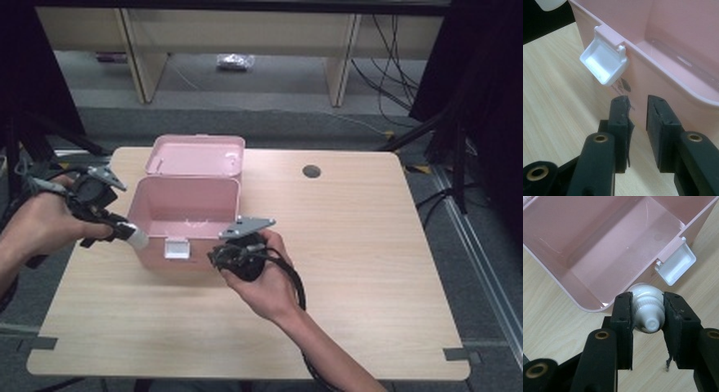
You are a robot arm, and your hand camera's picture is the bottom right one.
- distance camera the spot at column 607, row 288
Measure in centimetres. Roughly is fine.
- Approx. 32 centimetres
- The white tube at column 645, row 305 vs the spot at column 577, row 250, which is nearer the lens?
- The white tube at column 645, row 305
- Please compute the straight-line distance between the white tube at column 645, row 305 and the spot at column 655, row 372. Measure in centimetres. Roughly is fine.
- Approx. 23 centimetres
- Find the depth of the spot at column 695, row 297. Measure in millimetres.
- Approx. 289 millimetres
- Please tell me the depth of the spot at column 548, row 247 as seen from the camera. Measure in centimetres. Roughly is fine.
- Approx. 28 centimetres
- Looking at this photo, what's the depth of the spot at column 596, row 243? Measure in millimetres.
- Approx. 331 millimetres
